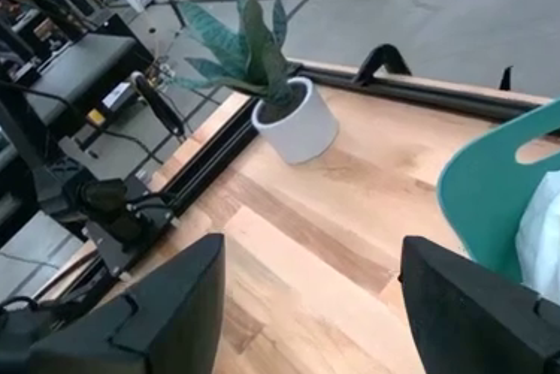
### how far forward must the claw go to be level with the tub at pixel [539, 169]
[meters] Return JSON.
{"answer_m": 0.248}

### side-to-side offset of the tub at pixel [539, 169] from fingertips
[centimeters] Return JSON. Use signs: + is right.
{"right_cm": 19.4}

